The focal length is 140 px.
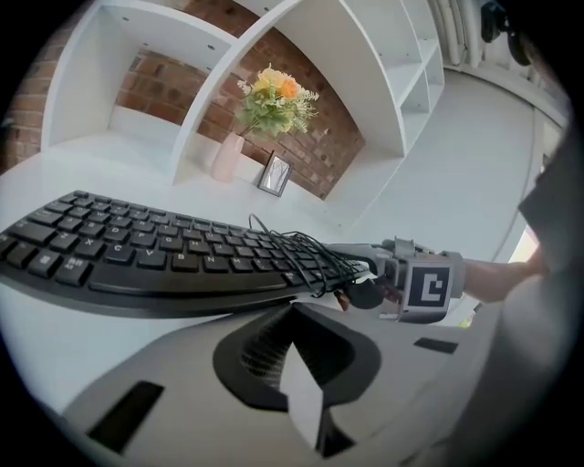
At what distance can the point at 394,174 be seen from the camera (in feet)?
1.730

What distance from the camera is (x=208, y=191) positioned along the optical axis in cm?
24.5

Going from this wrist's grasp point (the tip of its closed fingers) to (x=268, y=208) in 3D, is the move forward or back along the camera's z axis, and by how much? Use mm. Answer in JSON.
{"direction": "forward", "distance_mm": 258}

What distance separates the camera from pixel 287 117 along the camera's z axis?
220 millimetres

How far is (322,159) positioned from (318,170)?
6.3cm

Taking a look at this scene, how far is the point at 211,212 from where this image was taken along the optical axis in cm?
19.9

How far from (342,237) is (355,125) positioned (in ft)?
2.094

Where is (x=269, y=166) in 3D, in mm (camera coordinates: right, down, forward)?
(-78, -242, 470)

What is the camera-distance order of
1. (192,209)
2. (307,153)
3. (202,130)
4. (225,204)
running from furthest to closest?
(307,153)
(202,130)
(225,204)
(192,209)

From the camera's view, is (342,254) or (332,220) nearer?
(342,254)

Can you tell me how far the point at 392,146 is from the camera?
485 mm

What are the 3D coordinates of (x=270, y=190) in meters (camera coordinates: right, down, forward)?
(-0.078, -0.164, 0.512)

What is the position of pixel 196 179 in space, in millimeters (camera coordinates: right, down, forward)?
(-203, -116, 253)

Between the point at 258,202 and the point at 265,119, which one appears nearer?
the point at 265,119

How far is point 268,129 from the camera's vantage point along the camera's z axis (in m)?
0.238

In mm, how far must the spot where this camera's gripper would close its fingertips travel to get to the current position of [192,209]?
190

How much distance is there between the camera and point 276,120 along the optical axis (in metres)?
0.223

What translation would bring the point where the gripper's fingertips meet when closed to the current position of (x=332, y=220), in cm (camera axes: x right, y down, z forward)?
(21.6, -12.1, 61.2)

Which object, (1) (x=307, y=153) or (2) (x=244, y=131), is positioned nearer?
(2) (x=244, y=131)

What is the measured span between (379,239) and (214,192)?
647 mm

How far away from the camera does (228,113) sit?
35.4cm

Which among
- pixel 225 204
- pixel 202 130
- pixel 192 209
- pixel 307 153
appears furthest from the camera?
pixel 307 153

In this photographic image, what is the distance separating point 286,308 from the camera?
0.308 feet

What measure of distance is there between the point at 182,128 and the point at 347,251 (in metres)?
0.307

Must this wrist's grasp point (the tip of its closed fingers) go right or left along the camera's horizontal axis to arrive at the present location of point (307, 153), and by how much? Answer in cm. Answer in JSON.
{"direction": "right", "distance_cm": 7.0}

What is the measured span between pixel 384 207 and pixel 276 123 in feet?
1.886

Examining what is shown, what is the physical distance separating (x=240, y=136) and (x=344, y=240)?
593mm
